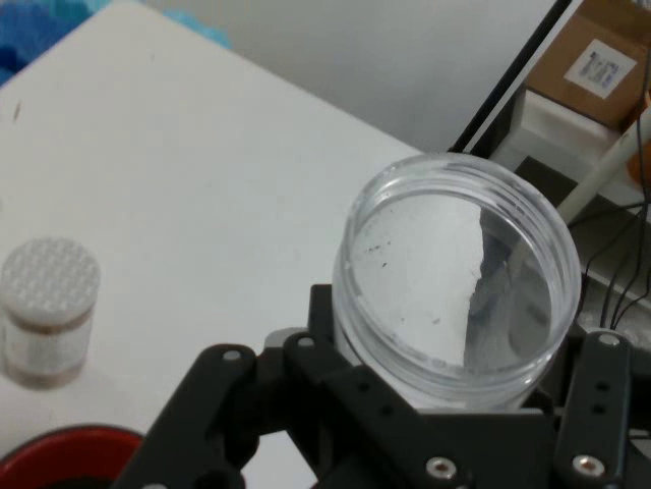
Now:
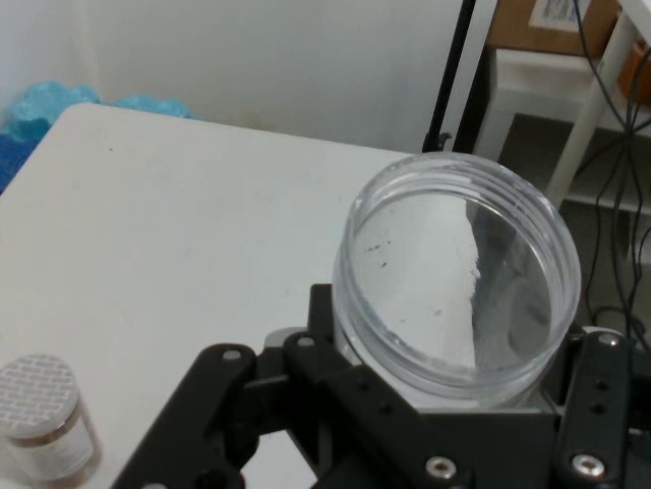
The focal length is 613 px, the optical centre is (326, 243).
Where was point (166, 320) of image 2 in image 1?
[175, 247]
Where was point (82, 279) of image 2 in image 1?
[98, 179]
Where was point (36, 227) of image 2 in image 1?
[60, 111]
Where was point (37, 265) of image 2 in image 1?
[53, 149]
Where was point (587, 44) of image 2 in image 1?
[609, 115]
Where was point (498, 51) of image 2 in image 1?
[528, 92]
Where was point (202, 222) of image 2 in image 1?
[229, 161]
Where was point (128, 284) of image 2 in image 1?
[144, 199]
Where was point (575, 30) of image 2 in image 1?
[603, 97]
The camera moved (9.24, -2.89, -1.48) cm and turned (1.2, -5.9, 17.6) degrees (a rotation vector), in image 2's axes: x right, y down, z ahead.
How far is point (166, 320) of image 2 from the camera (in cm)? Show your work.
Match in image 1: (175, 247)
Lens distortion: small
With the camera's turn undone = (175, 247) rotated by (-1.2, 5.9, -17.6) degrees = (249, 295)
Parallax in x = 249 - 166 = 83 px
Pixels from centre = 249 - 326 = -77 px
Depth = (focal length * move right - pixels from centre * move ahead) / parallax = (613 * 9.24 - (-77) * (-1.48)) / 83 = (5664.12 - 113.96) / 83 = 5550.16 / 83 = 66.9 cm
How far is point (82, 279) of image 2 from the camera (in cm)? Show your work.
Match in image 1: (98, 179)
Lens distortion: small
With the camera's turn undone = (98, 179) rotated by (-1.2, 5.9, -17.6) degrees = (160, 254)
Parallax in x = 160 - 82 = 78 px
Pixels from centre = 160 - 326 = -166 px
Depth = (focal length * move right - pixels from centre * move ahead) / parallax = (613 * 9.24 - (-166) * (-1.48)) / 78 = (5664.12 - 245.68) / 78 = 5418.44 / 78 = 69.5 cm
